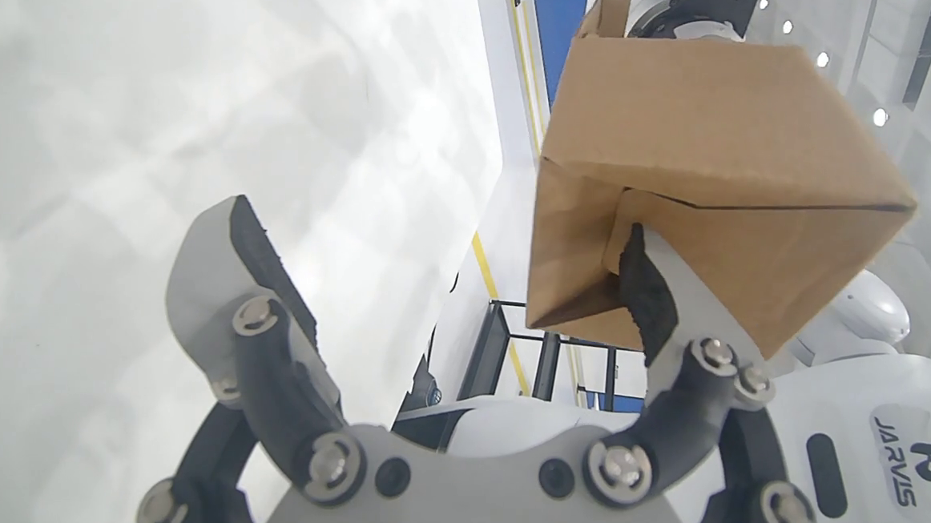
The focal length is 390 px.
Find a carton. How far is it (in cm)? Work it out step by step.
Pixel: (711, 137)
Edges: (541, 151), (881, 249)
Apparent span = sqrt((881 - 541)^2 + (249 - 151)^2) = 354 px
True span: about 8.5 cm
Depth = focal length * true span / apparent span = 390 * 8.5 / 354 = 9.4 cm
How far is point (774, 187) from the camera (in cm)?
8.3
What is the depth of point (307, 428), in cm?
6.0
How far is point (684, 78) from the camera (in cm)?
11.5
